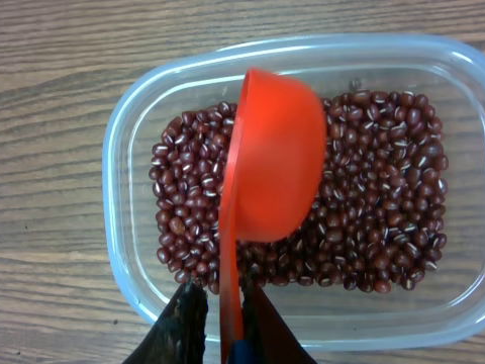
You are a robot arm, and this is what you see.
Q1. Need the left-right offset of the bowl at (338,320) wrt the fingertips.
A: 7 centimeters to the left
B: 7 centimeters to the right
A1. B

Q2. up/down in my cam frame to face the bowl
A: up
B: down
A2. B

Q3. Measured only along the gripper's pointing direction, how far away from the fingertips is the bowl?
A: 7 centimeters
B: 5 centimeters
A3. A

